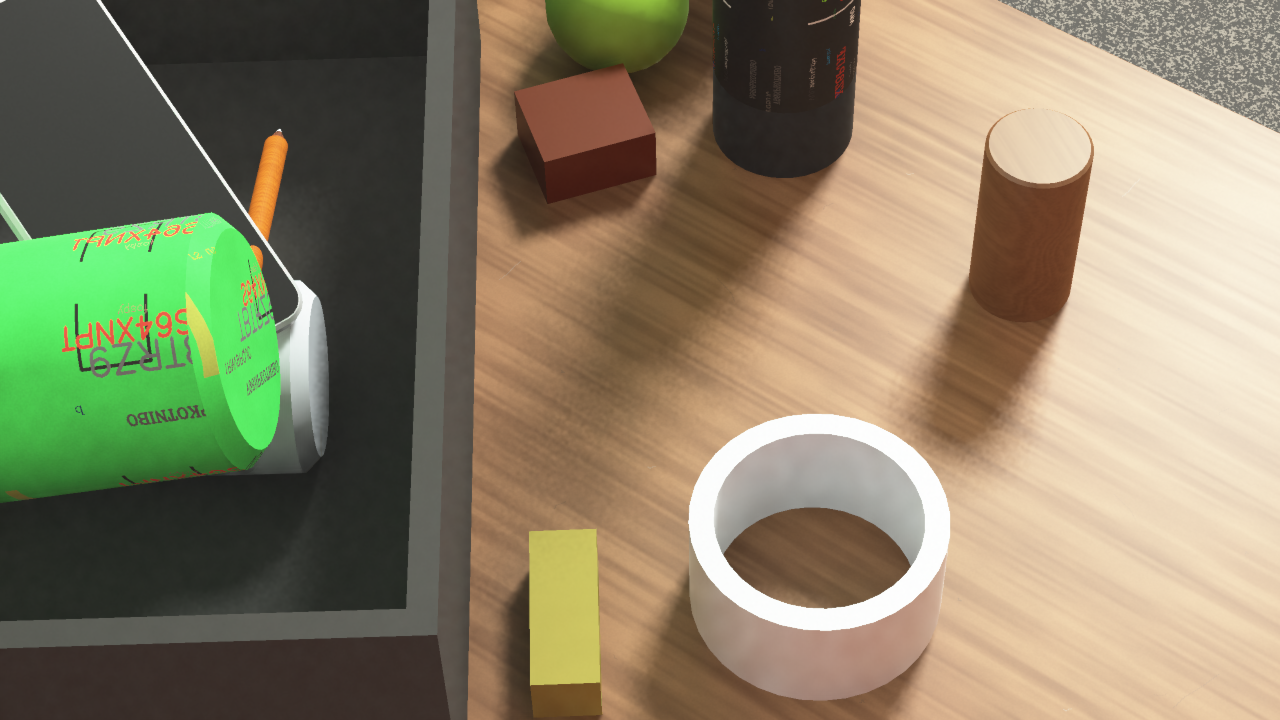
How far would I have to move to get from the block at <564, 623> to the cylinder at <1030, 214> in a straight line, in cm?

24

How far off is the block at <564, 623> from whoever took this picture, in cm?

94

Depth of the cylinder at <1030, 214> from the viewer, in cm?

100

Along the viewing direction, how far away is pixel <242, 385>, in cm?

86

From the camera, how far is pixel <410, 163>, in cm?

111

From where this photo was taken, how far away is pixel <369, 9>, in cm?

112

